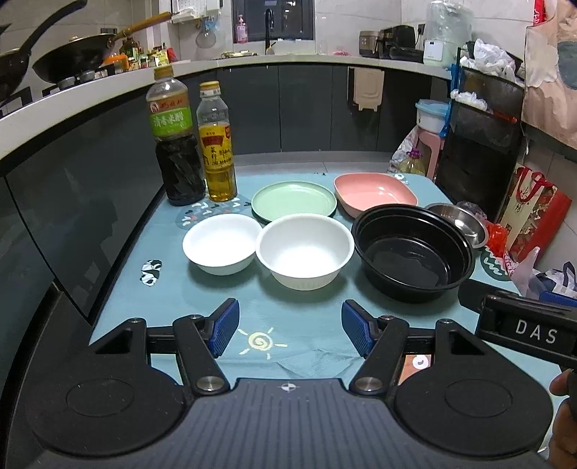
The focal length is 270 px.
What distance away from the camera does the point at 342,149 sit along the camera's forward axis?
5.977ft

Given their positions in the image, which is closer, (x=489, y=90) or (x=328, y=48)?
(x=489, y=90)

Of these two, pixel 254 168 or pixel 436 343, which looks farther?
pixel 254 168

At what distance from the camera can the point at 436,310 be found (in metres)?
0.291

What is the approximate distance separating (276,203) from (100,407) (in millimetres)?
450

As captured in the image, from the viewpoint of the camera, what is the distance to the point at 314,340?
0.272 meters

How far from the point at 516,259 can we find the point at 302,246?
39.81 inches

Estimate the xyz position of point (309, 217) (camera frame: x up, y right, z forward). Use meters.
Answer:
(0.034, 0.029, 0.364)

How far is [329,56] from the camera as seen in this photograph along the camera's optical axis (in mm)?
1381

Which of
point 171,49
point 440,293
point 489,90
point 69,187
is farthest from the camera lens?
point 171,49

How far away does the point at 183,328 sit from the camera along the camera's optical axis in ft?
0.293

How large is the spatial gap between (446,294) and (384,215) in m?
0.147

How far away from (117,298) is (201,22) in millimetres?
2155

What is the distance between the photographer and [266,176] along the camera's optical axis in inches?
22.56

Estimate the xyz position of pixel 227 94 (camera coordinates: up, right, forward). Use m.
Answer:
(0.954, -0.392, 1.536)

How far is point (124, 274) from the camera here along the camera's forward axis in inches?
13.86

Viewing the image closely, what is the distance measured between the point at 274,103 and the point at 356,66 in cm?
59.2

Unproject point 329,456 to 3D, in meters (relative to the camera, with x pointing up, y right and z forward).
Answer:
(-0.040, 0.008, 0.038)

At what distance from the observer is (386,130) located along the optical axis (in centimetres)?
170.8

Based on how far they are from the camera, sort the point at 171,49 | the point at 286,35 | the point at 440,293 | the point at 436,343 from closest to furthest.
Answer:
the point at 436,343, the point at 440,293, the point at 171,49, the point at 286,35

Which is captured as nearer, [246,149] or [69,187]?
[69,187]

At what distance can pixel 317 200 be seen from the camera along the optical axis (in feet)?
1.587

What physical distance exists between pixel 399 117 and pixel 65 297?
6.512ft
